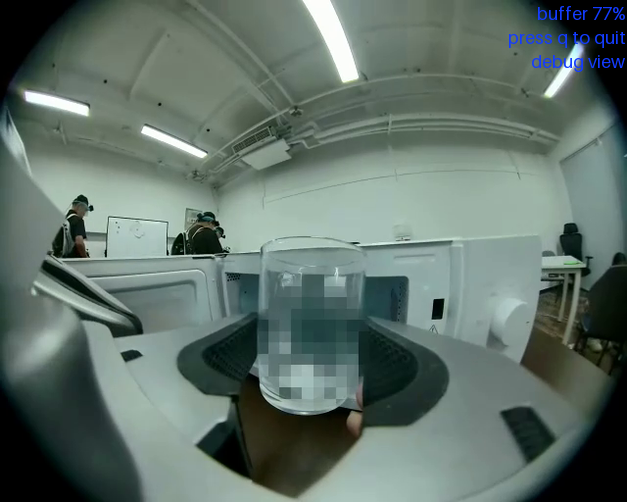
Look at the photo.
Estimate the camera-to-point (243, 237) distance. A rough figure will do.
The camera sees point (243, 237) at a depth of 3.3 meters.
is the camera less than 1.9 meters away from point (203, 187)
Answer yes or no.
no
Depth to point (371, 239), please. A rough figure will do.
From the viewpoint of this photo, point (371, 239) is 2.2 meters away.
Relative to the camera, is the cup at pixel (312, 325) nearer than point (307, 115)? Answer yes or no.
yes
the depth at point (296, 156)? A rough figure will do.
Along the camera's viewing axis, point (296, 156) is 2.8 meters out.
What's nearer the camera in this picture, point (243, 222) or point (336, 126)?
Of point (243, 222) and point (336, 126), the one in front from the camera's view is point (336, 126).
